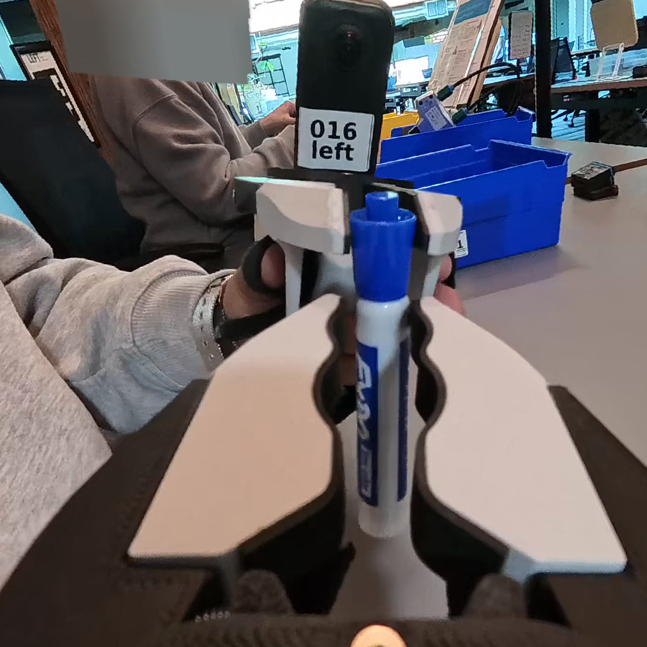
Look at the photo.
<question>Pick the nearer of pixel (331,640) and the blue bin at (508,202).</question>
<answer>pixel (331,640)</answer>
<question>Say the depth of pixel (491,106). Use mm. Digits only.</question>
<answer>3972</answer>
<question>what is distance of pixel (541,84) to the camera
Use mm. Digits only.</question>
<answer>1474</answer>
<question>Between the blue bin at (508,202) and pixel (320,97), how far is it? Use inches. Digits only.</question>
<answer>12.8</answer>
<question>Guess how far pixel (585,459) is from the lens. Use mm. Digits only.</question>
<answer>74</answer>
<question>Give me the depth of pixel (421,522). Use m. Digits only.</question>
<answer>0.073</answer>
